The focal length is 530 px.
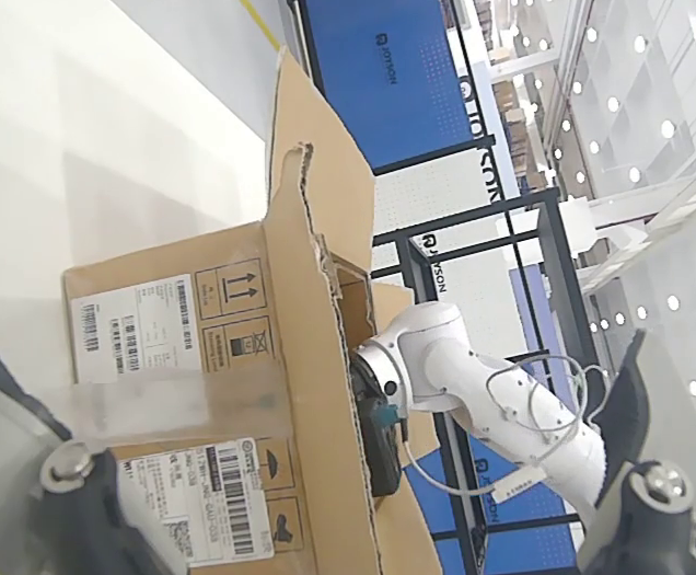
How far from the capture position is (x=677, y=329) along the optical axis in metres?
5.856

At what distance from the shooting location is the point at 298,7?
3871 mm

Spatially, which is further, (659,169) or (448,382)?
(659,169)

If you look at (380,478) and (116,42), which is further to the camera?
(116,42)

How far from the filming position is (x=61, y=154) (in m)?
0.412

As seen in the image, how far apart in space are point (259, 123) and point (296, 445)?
2642 mm

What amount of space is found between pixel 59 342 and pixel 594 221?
6273mm

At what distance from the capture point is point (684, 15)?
14.500 ft

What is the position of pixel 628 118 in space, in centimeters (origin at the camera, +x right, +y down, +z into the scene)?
(305.2, -184.0, 555.5)

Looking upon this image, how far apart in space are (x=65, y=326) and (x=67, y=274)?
3.9 cm

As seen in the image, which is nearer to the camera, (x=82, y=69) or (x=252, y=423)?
(x=252, y=423)

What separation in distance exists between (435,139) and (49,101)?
3.221 m

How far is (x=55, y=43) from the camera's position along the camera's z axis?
43.2 cm

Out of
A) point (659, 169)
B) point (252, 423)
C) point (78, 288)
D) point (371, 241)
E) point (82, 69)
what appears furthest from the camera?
point (659, 169)

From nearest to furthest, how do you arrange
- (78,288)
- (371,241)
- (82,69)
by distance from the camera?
1. (78,288)
2. (82,69)
3. (371,241)

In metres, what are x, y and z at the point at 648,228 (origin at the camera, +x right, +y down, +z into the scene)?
(3.243, -0.645, 5.467)

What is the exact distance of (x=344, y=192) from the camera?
1.703 feet

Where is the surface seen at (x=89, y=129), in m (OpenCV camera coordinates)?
(-0.215, -0.131, 0.449)

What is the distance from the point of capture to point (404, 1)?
3.637 m

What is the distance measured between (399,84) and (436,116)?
35.1 centimetres

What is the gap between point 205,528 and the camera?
0.325 meters

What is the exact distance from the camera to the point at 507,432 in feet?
1.543

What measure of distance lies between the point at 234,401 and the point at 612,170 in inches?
254.76
